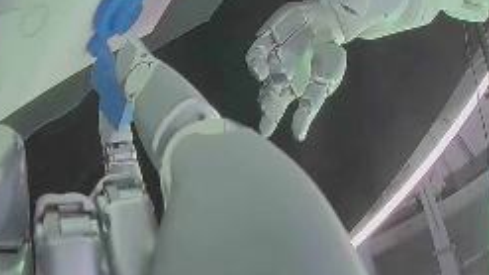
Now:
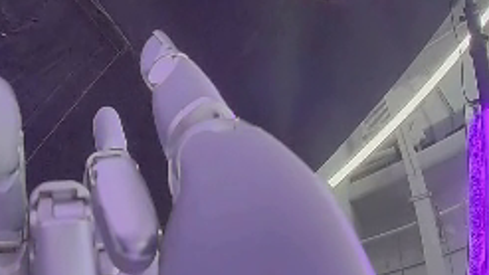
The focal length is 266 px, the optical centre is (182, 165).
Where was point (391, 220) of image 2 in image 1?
[414, 274]
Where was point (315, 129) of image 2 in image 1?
[339, 202]
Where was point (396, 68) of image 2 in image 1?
[418, 132]
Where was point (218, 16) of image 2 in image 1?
[244, 97]
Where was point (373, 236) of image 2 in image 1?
out of view
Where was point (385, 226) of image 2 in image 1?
out of view
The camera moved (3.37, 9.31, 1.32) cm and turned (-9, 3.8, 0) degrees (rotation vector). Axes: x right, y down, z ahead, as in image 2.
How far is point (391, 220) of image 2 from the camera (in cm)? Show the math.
In image 1: (414, 274)
Lens distortion: too large to triangulate
Depth by eye ≈ 225.4 cm
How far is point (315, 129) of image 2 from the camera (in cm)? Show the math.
In image 1: (339, 202)
Lens distortion: too large to triangulate
Depth by eye ≈ 114.3 cm
